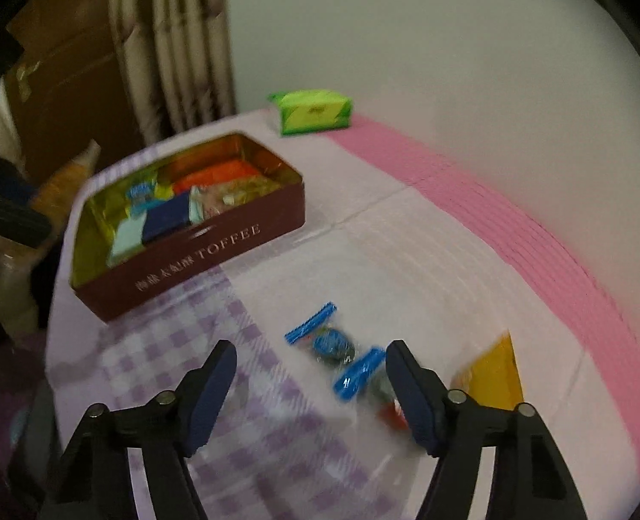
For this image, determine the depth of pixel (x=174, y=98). 75.5 centimetres
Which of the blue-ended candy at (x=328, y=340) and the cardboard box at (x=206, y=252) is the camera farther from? The cardboard box
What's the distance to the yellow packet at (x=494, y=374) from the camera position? 14.1 centimetres
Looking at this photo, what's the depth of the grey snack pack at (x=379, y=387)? 15.3 centimetres
